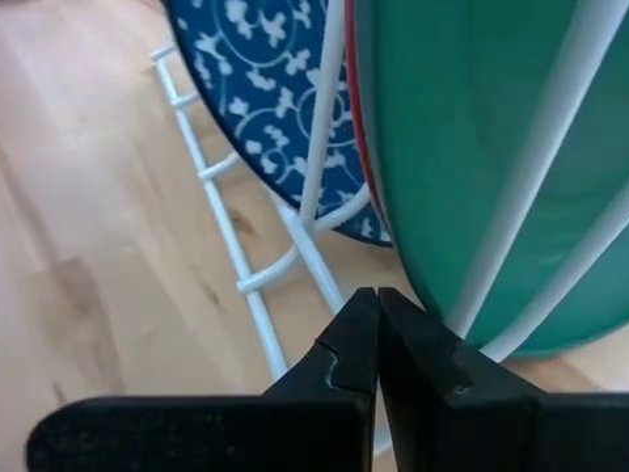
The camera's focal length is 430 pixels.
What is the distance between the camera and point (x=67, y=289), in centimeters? 17 cm.
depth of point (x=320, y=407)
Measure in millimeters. 36 mm.
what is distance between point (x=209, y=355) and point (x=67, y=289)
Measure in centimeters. 6 cm.
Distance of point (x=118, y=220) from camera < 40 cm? Yep.
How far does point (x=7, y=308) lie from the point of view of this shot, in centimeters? 16 cm.
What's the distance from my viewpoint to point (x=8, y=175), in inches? 9 in.
